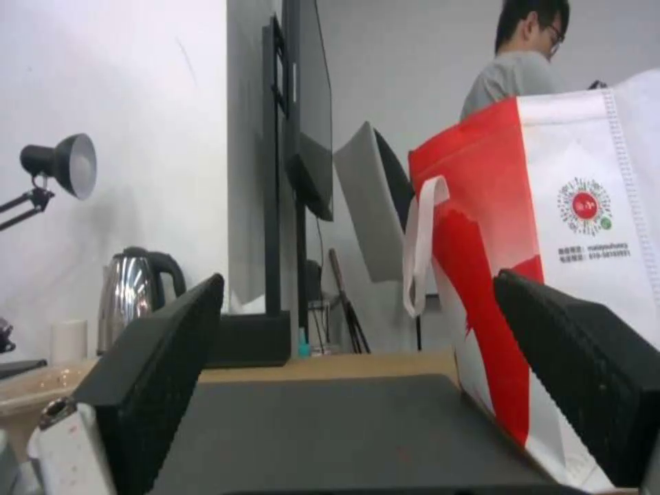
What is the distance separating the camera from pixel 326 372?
0.75 metres

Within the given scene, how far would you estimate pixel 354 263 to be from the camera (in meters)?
3.40

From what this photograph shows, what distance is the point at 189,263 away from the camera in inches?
38.56

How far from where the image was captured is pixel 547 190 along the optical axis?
35.1 cm

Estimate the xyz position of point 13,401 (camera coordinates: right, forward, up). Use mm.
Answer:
(-334, 344, -118)

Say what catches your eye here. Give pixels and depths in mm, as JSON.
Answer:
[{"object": "takeout bag", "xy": [550, 240], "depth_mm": 344}]

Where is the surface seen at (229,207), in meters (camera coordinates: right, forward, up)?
(-0.308, 0.994, 0.095)

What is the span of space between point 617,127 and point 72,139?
1.03m

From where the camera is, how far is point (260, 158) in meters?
1.23

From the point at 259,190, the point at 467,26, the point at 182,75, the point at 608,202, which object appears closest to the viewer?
the point at 608,202

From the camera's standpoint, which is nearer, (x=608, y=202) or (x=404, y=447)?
(x=608, y=202)

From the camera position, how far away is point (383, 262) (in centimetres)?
214.8

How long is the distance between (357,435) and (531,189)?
0.994ft

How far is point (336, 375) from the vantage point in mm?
736

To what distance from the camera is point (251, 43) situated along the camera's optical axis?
116.9 cm

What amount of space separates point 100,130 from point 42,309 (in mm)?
447

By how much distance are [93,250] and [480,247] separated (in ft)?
3.59

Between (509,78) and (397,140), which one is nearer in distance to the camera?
(509,78)
